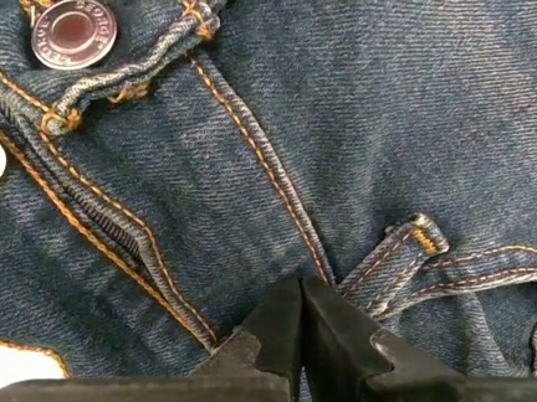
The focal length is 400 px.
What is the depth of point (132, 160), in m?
0.10
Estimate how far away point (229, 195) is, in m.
0.10
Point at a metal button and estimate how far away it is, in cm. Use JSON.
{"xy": [75, 30], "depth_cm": 9.0}
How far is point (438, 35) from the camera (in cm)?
10.6
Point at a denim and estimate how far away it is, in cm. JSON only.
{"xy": [387, 147], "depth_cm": 11.0}
